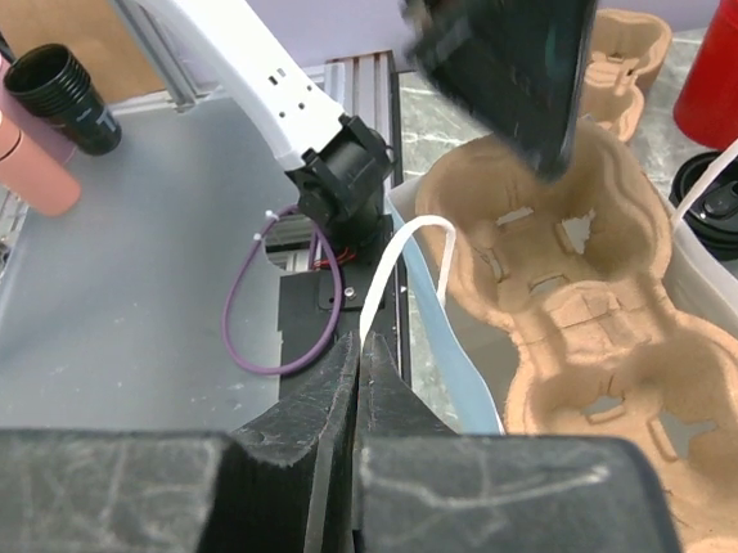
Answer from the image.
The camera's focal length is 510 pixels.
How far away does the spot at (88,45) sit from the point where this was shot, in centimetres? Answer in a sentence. Seen from the camera, the spot at (88,45) lies at a depth of 72.5 centimetres.
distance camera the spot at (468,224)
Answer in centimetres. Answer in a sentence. From the lens, the spot at (468,224) is about 27.0 centimetres away.
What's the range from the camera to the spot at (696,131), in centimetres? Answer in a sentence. The estimated depth of the spot at (696,131) from the camera is 54.4 centimetres.
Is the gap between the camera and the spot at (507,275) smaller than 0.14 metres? No
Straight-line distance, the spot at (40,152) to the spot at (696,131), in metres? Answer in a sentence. The actual distance between the spot at (40,152) and the spot at (696,131) is close to 0.780 metres.
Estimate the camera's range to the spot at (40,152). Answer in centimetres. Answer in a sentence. The camera is separated from the spot at (40,152) by 64.2 centimetres.
